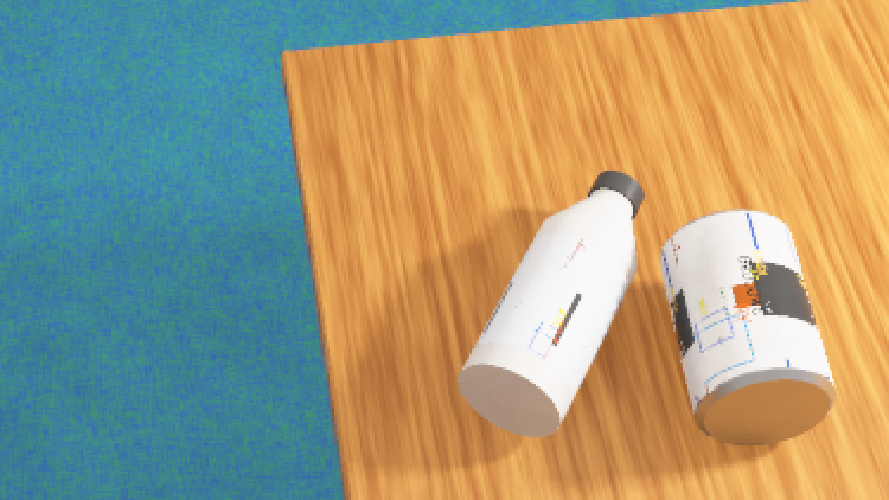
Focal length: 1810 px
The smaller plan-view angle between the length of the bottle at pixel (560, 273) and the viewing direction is 22 deg.
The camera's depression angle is 54 deg.
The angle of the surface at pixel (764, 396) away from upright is 0 deg.
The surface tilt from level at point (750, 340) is 16 deg.
